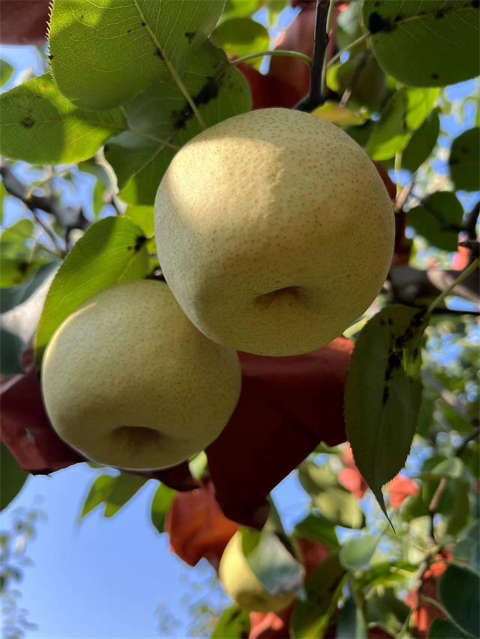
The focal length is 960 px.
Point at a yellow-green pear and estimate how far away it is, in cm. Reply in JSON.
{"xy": [274, 231], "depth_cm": 31.6}
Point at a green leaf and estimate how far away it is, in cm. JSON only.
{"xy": [385, 393], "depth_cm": 39.4}
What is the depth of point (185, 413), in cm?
39.1
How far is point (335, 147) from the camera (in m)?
0.33
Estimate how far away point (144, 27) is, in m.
0.36
